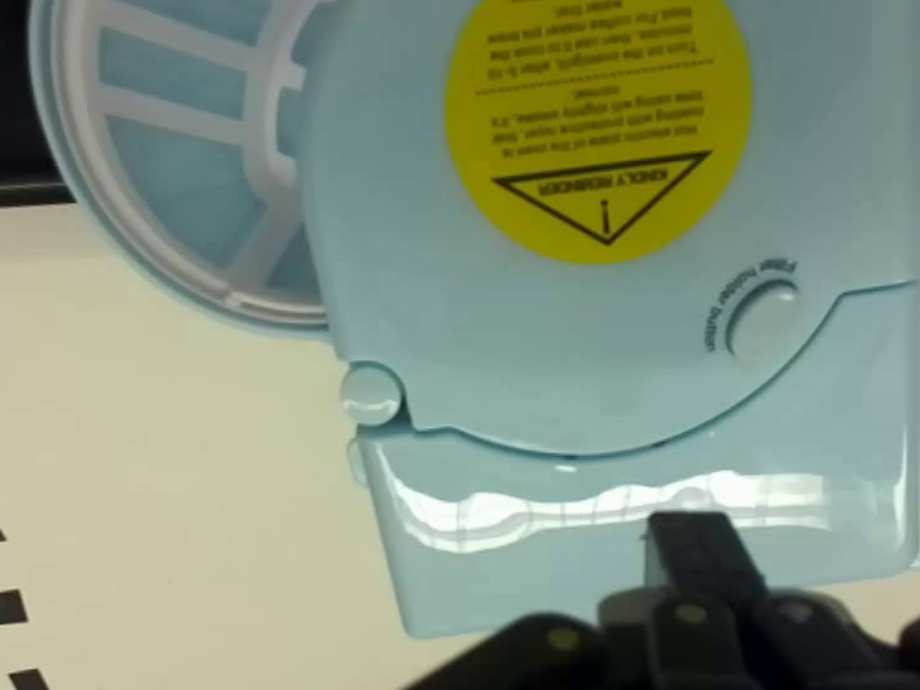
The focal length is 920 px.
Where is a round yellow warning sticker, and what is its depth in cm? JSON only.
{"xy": [595, 115], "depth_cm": 19.8}
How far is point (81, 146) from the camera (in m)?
0.222
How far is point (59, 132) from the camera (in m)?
0.220
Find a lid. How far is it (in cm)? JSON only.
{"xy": [171, 77], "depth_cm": 23.4}
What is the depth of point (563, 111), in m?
0.198
